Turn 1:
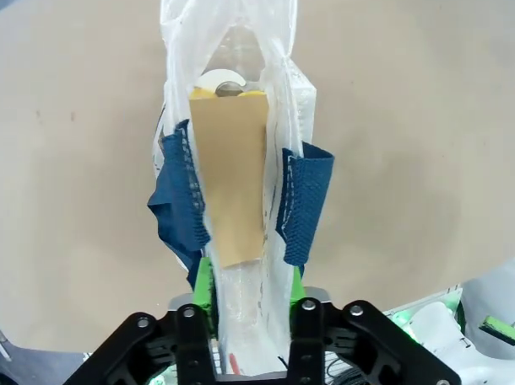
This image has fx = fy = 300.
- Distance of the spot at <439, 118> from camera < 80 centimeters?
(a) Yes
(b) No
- a
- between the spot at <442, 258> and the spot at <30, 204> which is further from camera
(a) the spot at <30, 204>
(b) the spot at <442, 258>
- b
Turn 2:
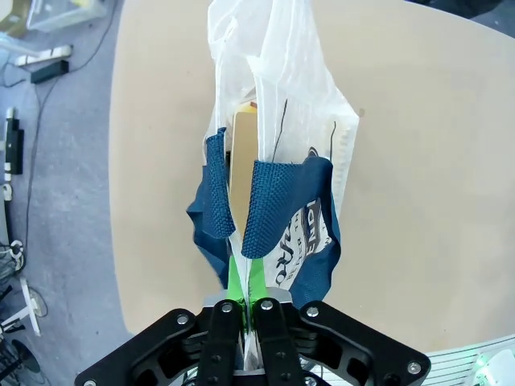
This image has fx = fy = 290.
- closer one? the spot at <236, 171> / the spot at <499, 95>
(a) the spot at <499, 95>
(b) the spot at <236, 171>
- b
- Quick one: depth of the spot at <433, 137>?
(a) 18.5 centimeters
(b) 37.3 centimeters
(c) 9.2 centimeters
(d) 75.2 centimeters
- b
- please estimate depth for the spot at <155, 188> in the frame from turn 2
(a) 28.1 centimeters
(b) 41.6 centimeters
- b
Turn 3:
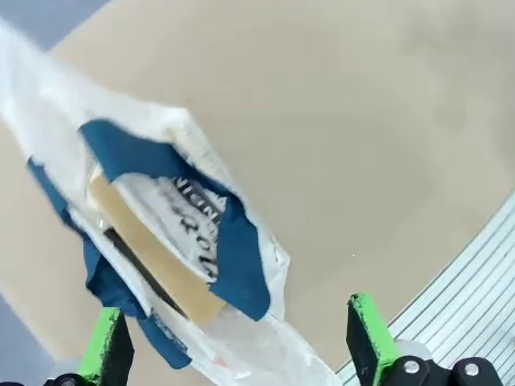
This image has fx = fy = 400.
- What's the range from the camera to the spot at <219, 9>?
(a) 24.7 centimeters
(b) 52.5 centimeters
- b
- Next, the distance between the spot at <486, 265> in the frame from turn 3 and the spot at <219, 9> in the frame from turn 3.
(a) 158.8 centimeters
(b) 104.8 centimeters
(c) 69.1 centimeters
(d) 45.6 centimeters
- c
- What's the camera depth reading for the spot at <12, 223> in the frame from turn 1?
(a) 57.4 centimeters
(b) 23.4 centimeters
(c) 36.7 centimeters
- c
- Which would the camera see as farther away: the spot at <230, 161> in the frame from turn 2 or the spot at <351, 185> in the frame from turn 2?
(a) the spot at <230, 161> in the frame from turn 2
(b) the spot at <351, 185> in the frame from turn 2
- b
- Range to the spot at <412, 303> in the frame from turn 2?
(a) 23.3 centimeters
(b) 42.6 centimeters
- b
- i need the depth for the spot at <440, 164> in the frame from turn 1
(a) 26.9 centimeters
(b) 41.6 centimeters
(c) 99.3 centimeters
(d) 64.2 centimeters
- b
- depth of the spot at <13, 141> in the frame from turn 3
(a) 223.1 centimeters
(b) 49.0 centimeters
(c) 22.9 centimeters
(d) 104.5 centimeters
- b
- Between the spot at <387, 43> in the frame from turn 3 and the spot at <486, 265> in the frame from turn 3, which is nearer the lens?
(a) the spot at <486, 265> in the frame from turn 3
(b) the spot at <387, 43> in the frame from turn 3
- b
